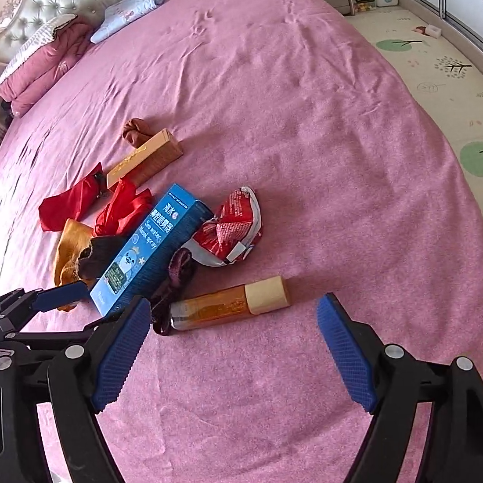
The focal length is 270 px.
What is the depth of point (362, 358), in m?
0.07
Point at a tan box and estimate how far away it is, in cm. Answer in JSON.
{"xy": [160, 151], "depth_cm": 36.4}
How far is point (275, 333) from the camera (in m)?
0.24
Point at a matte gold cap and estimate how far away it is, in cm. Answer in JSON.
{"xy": [265, 296], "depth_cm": 23.4}
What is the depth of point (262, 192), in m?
0.31
